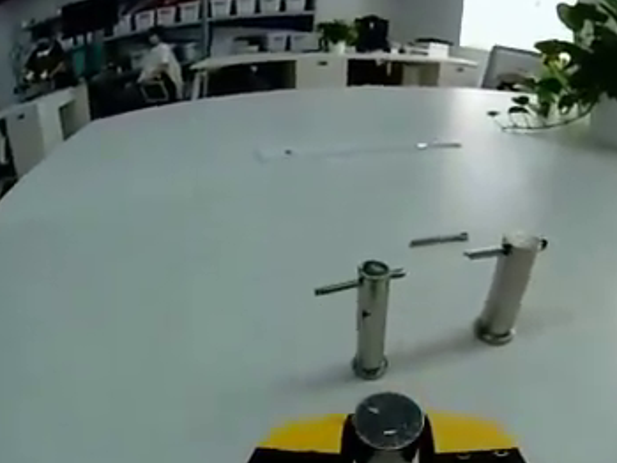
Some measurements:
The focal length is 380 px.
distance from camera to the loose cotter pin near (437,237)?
28.9 cm
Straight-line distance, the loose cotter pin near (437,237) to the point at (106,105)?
451.6 cm
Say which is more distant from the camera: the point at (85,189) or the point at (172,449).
The point at (85,189)
